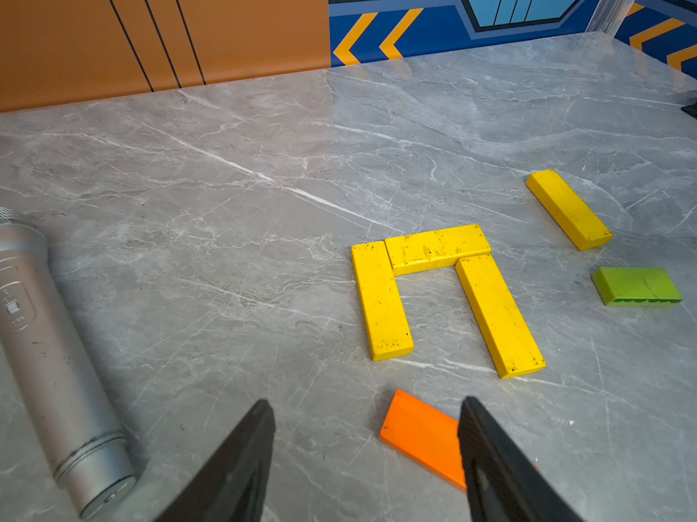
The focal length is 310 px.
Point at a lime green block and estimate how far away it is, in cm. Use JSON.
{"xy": [626, 285], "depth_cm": 26.3}
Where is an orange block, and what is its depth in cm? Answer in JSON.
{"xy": [417, 429], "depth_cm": 19.1}
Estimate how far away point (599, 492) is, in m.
0.188
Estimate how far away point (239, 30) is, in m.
0.457
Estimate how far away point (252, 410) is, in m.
0.085
